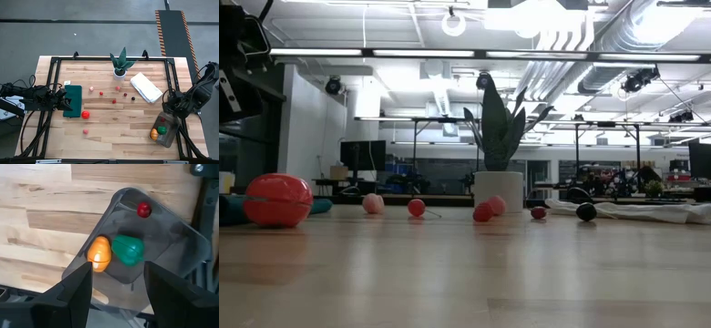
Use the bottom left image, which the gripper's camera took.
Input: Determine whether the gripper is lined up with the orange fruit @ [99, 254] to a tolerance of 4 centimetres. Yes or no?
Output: no
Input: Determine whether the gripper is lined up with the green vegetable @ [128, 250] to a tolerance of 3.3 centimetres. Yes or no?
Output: no
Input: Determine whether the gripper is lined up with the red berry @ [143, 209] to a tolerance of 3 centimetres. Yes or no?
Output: no
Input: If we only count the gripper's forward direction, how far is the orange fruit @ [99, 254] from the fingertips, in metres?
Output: 0.17 metres
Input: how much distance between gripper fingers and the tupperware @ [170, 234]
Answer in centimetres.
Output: 20 centimetres
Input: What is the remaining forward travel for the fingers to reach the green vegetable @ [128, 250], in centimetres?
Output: 15 centimetres
